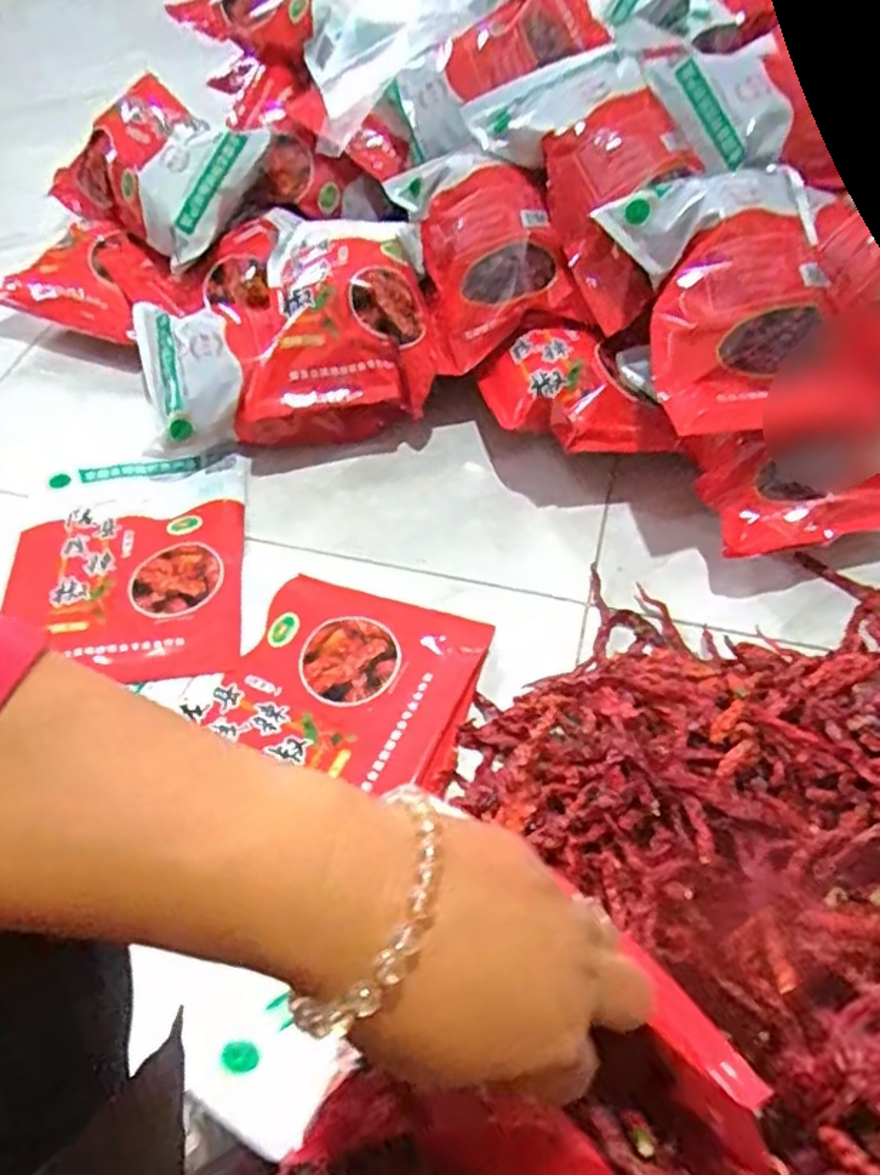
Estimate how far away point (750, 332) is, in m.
0.711
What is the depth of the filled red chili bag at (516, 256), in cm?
88.1
